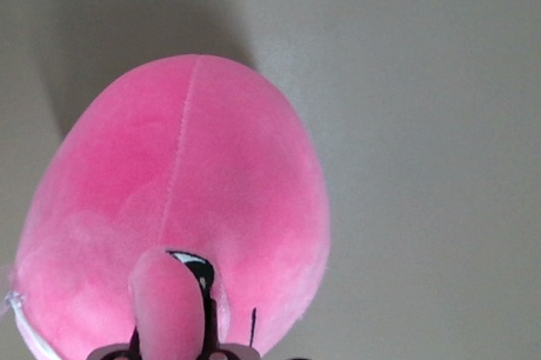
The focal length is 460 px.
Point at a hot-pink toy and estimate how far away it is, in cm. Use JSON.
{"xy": [189, 157], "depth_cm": 17.8}
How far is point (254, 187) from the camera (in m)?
0.18
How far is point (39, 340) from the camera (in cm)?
16.8
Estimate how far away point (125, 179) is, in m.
0.17
